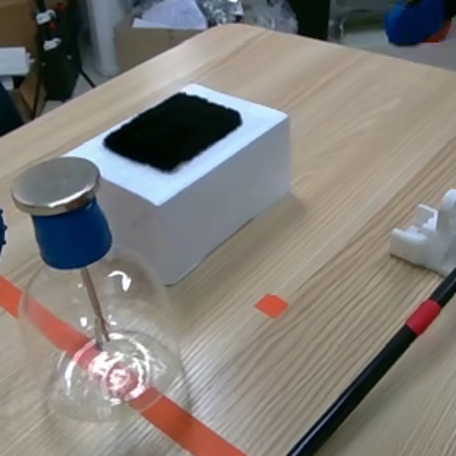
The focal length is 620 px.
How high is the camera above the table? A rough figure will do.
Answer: Approx. 33 cm
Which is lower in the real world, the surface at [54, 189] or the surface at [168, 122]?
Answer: The surface at [168, 122]
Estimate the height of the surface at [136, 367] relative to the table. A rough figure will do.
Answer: Approx. 4 cm
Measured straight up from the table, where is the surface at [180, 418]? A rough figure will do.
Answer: Approx. 0 cm
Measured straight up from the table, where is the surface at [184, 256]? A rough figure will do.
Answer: Approx. 2 cm
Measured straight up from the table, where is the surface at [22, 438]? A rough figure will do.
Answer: Approx. 0 cm
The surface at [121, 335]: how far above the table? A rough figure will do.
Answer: Approx. 7 cm
